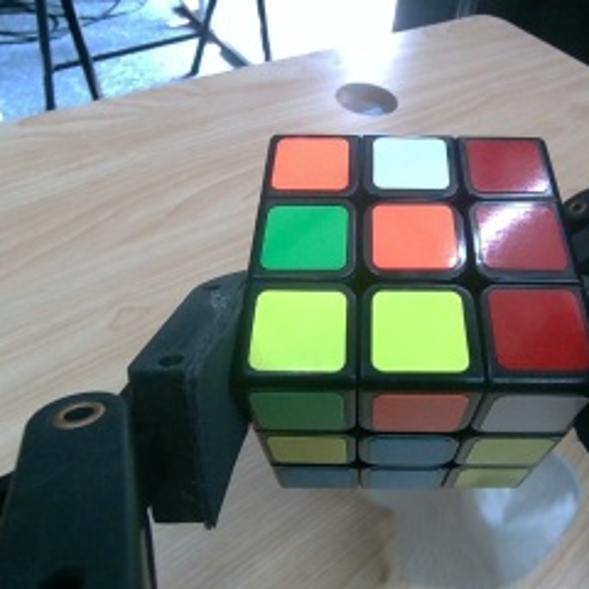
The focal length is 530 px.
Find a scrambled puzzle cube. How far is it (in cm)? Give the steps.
Location: (413, 361)
Endpoints: (244, 311), (582, 311)
Span in the image = 582 − 244 = 338 px
Actual span ≈ 5.0 cm
Distance from the camera = focal length × actual span ÷ span in the image = 530 × 5.0 ÷ 338 = 7.8 cm
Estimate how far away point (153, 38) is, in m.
1.60
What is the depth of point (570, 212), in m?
0.16
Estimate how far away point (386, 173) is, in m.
0.09
